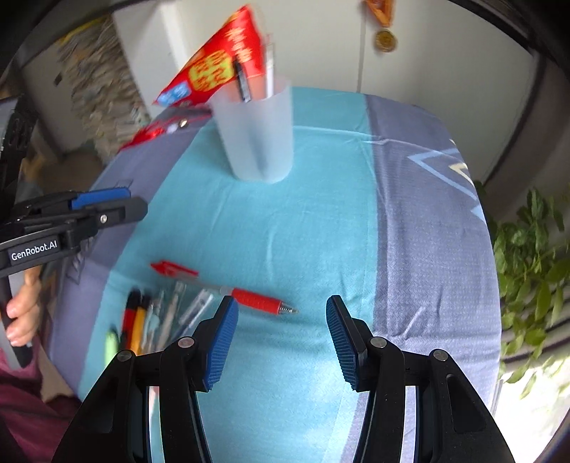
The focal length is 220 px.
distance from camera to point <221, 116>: 16 cm
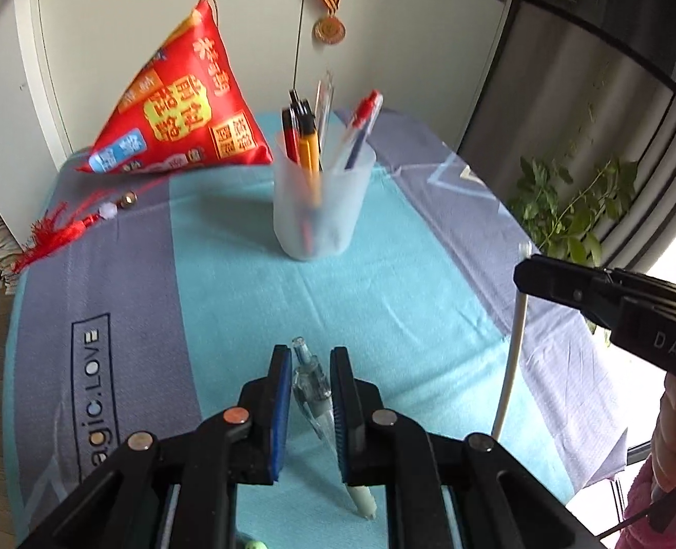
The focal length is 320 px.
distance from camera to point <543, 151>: 66 cm
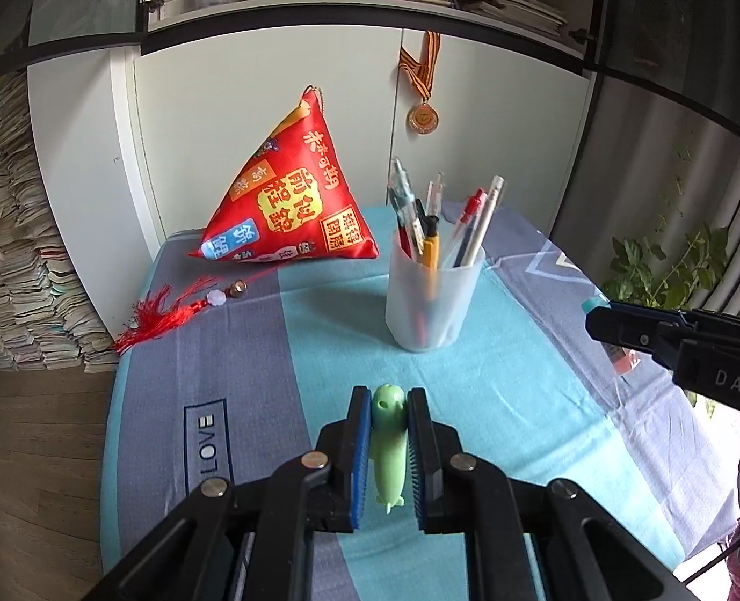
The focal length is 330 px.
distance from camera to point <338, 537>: 17 cm
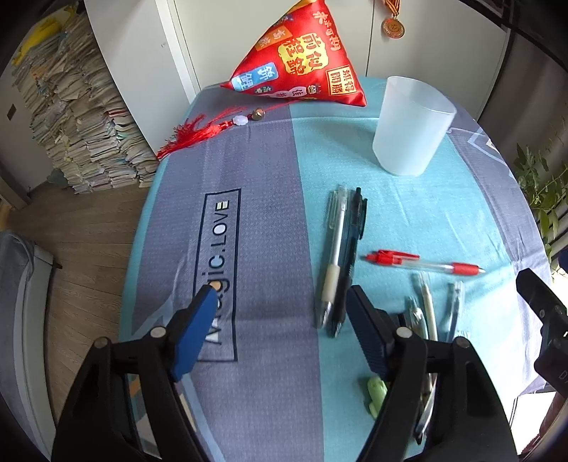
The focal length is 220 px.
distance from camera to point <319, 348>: 15 cm
